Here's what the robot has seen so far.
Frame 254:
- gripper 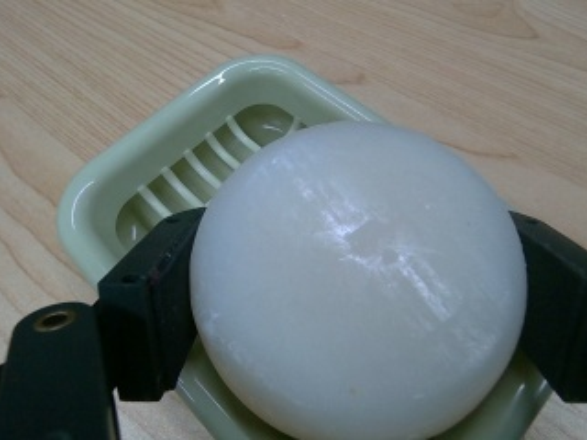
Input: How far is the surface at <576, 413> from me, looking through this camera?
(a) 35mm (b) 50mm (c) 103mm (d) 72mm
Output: c
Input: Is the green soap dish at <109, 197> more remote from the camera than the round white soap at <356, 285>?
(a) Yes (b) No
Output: a
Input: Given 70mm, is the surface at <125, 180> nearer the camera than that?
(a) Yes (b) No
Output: b
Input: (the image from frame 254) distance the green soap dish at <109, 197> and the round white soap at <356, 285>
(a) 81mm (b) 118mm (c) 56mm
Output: a
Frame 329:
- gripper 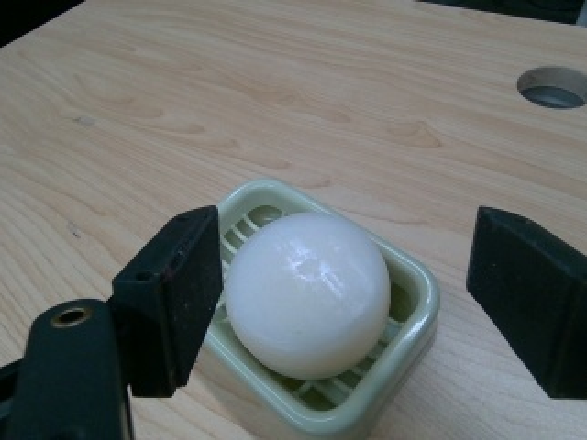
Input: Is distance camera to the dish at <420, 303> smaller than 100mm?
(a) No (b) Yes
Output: a
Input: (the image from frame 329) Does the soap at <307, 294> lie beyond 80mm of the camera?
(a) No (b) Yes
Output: b
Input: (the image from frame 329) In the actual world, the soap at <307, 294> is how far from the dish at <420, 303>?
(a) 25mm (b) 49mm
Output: b
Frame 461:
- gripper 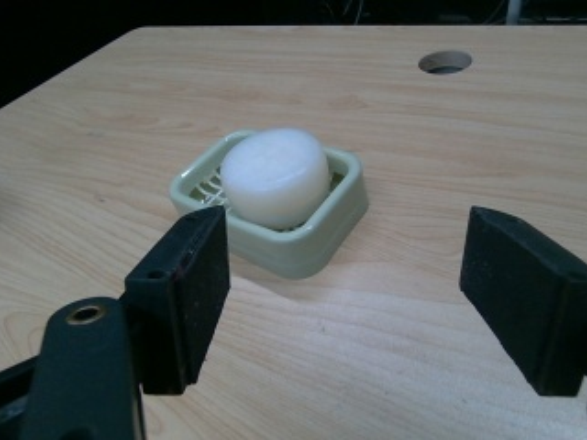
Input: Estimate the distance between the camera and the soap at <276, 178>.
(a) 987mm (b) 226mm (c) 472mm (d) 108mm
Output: b
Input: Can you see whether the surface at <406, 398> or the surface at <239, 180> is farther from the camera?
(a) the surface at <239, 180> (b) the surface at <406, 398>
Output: a
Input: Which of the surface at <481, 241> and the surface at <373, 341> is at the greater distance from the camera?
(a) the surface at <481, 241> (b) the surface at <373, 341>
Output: b
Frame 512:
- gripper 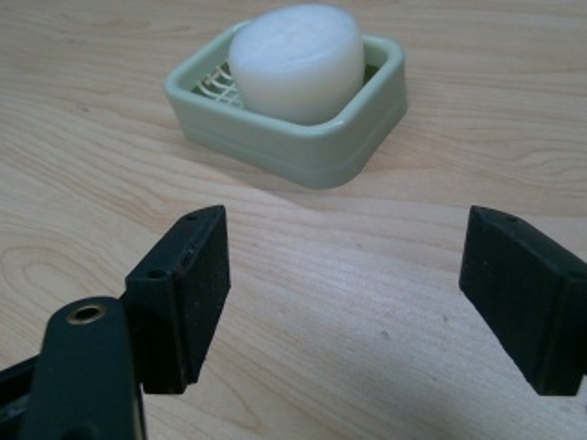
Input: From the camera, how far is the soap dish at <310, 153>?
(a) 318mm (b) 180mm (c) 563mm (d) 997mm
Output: b
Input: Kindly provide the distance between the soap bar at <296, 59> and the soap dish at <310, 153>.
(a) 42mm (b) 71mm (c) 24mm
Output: a
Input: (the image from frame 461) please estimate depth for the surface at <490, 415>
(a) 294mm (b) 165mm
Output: b
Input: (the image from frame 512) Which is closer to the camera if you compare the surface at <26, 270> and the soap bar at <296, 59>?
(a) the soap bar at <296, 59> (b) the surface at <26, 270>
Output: a
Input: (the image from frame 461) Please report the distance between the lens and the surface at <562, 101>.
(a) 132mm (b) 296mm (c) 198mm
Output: b
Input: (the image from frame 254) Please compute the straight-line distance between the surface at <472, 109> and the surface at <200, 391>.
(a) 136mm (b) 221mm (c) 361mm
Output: a
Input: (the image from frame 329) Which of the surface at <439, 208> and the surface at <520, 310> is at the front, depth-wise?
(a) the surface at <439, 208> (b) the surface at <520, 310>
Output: b
